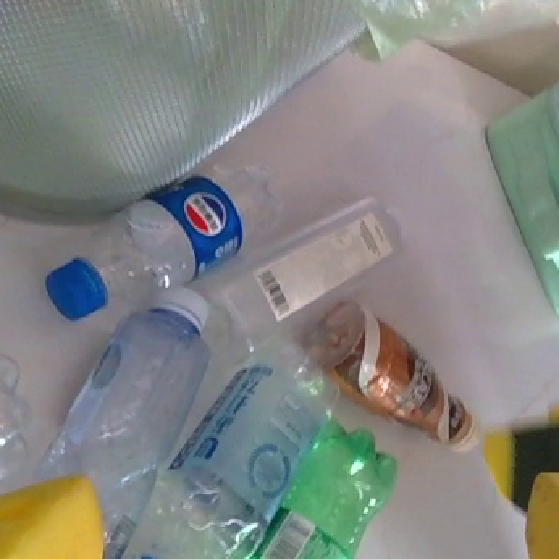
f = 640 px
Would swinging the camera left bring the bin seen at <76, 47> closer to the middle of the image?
Yes

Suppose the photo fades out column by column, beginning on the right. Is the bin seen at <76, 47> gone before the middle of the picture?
No

